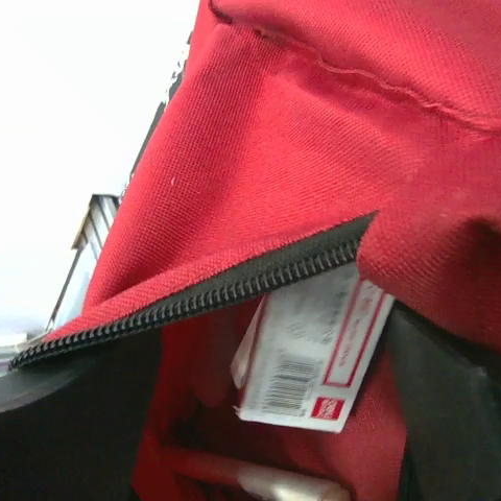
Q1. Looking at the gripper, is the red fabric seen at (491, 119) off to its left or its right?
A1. Right

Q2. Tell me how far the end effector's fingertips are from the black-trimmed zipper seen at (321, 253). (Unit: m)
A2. 0.06m

